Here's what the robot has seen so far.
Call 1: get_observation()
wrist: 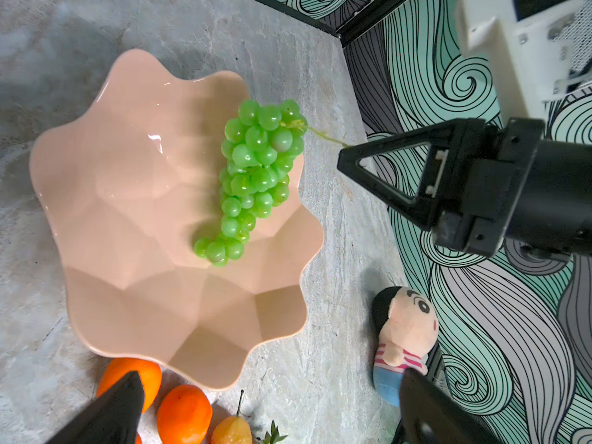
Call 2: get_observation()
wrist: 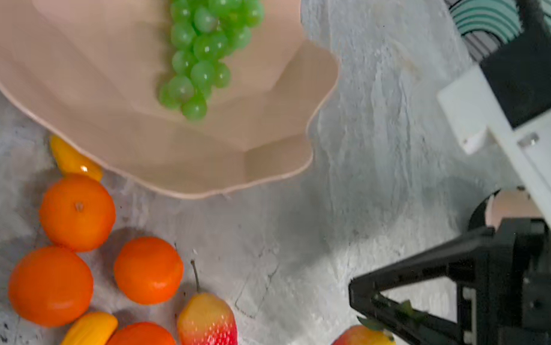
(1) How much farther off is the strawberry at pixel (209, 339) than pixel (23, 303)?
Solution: 3.6 centimetres
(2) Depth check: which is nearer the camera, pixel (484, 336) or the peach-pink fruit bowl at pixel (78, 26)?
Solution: pixel (484, 336)
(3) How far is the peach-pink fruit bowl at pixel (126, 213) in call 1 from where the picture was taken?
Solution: 20.9 centimetres
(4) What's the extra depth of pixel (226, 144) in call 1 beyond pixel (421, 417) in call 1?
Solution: 14.8 centimetres
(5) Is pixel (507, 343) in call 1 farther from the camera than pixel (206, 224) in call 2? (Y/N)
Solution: Y
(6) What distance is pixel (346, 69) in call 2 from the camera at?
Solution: 46.2 centimetres
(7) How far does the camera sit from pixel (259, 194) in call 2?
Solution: 34.1 centimetres
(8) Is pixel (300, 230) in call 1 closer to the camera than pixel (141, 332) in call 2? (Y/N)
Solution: N
